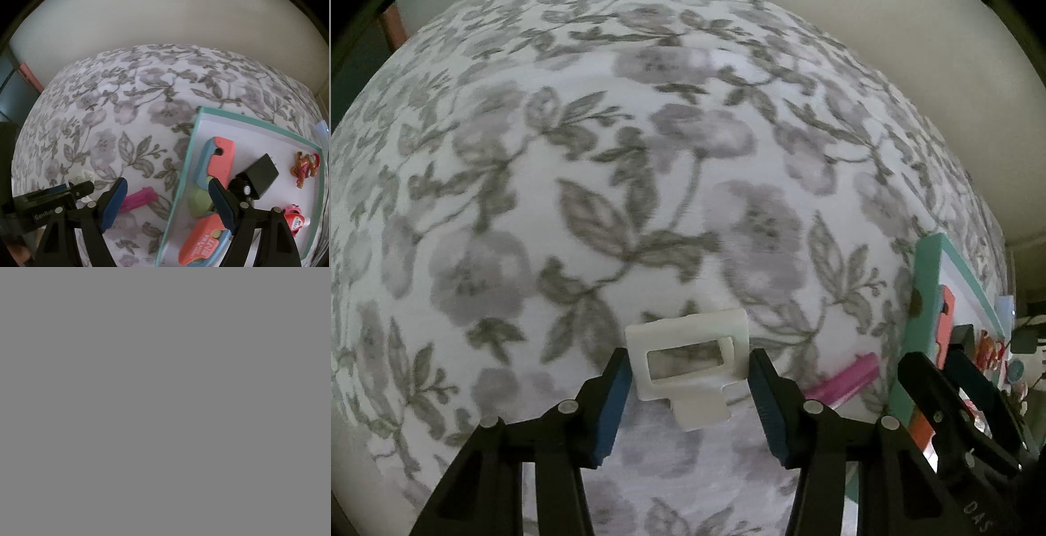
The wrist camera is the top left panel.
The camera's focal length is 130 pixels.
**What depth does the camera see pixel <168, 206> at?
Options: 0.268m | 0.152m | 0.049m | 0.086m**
0.152m

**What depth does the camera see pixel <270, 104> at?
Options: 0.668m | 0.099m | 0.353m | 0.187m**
0.187m

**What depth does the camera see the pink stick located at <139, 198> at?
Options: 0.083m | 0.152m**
0.152m

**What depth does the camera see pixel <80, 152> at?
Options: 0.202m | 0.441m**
0.202m

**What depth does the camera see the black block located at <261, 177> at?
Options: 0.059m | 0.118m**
0.118m

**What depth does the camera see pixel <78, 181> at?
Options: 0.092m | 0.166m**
0.166m

